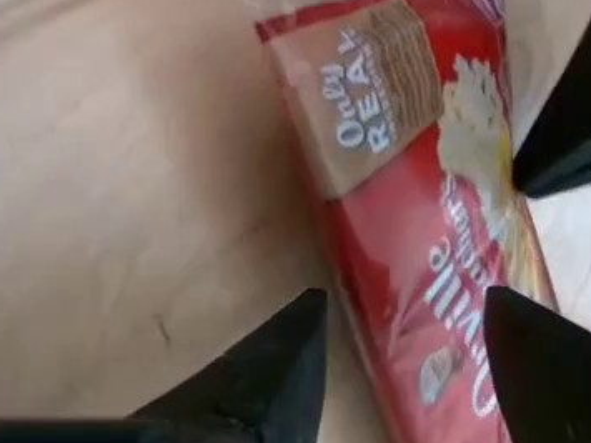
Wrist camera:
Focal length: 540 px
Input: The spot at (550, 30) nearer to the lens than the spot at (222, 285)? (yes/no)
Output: no
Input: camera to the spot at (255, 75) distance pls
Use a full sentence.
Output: The spot at (255, 75) lies at roughly 101 millimetres from the camera.
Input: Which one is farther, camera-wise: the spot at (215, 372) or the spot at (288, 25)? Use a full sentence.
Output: Between the spot at (288, 25) and the spot at (215, 372), the one that lies farther from the camera is the spot at (288, 25).
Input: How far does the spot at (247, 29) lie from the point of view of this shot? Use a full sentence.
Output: The spot at (247, 29) lies at roughly 99 millimetres from the camera.
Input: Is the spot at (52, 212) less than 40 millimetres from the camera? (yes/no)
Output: no
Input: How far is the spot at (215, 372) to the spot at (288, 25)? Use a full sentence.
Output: The spot at (215, 372) and the spot at (288, 25) sit about 62 millimetres from each other.
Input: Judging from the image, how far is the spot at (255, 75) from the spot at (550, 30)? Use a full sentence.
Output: The estimated distance from the spot at (550, 30) to the spot at (255, 75) is 136 millimetres.
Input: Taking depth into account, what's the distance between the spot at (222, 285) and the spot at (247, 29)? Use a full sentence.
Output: A straight line from the spot at (222, 285) to the spot at (247, 29) would be 47 millimetres long.
